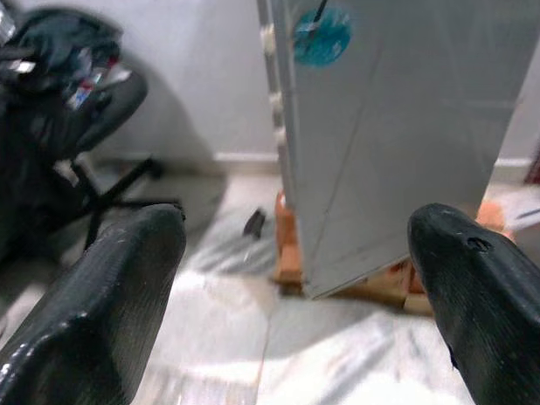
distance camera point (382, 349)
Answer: 85.6 cm
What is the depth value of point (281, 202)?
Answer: 94.6 cm
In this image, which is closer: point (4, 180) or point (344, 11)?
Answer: point (344, 11)
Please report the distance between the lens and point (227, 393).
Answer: 83.4 cm
